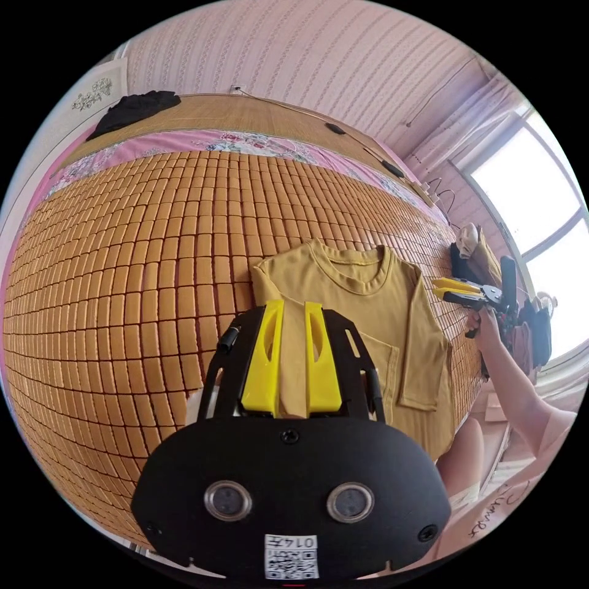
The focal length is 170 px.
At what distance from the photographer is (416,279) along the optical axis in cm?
40.1

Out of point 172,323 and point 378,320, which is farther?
point 378,320

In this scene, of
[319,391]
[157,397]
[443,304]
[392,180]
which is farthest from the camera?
[392,180]

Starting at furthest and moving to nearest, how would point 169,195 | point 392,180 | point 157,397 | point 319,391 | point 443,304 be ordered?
point 392,180, point 443,304, point 169,195, point 157,397, point 319,391

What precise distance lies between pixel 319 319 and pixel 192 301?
0.17m

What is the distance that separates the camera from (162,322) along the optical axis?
173mm

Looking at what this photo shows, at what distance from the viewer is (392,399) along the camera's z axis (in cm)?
25.7

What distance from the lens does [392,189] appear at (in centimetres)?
62.0

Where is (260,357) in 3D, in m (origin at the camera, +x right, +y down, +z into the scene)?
(-0.017, 0.027, 0.078)

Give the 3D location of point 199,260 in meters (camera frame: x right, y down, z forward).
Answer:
(-0.136, -0.056, 0.215)

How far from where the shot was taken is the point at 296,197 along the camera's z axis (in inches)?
13.40

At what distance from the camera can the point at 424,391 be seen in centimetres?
29.4

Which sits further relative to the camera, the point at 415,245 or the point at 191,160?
the point at 415,245

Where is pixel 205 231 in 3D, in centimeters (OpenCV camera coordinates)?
(-14.0, -10.7, 23.3)

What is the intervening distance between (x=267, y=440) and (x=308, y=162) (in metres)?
0.60

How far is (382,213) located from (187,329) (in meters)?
0.59

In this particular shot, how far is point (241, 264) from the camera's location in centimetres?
24.0

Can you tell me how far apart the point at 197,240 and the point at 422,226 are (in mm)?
836

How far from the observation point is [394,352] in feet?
0.97

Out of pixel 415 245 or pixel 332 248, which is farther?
pixel 415 245

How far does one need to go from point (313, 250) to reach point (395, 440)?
28.4 centimetres

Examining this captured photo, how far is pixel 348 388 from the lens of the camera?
0.215ft

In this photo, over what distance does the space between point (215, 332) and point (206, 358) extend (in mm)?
33
